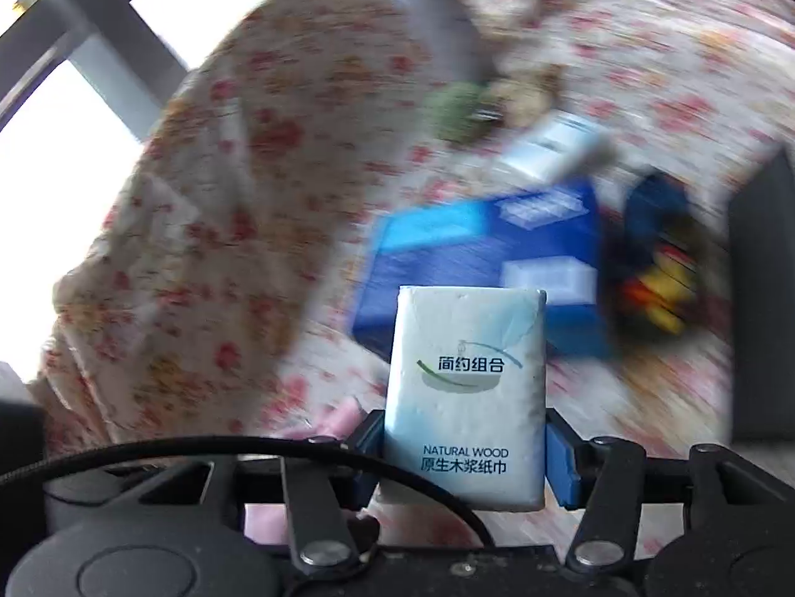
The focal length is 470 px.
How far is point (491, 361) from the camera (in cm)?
12.2
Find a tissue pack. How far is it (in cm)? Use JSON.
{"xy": [528, 238], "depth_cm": 24.6}
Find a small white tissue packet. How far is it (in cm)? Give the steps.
Location: (465, 414)
Edges: (463, 499), (467, 287)
Apparent span = sqrt((467 - 463)**2 + (499 - 287)**2) = 212 px
Actual span ~ 5.7 cm
Depth = focal length * actual span / apparent span = 470 * 5.7 / 212 = 12.6 cm
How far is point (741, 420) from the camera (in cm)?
18.6
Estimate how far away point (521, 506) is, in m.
0.11
